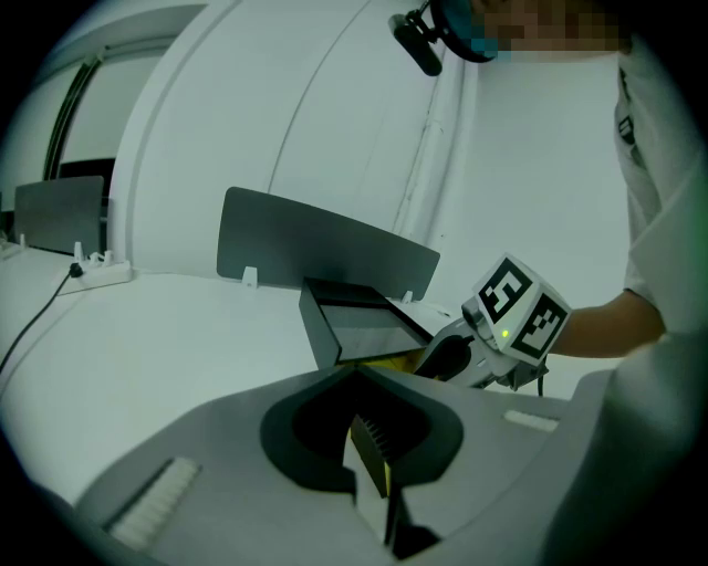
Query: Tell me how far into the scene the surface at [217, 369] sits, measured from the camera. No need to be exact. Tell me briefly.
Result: 17 cm.
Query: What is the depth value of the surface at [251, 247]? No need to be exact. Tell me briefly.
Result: Close to 39 cm.
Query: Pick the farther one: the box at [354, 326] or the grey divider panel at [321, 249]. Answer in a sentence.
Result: The grey divider panel, it's more distant.
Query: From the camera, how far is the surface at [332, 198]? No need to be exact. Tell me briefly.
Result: Maybe 55 cm.
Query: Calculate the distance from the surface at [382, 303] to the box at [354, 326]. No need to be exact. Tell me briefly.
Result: Roughly 13 cm in a straight line.
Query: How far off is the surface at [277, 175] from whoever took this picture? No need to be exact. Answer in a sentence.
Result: It's about 45 cm away.
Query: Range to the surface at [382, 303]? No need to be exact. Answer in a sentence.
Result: The camera is 40 cm from the surface at [382, 303].
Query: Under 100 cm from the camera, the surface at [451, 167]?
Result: yes
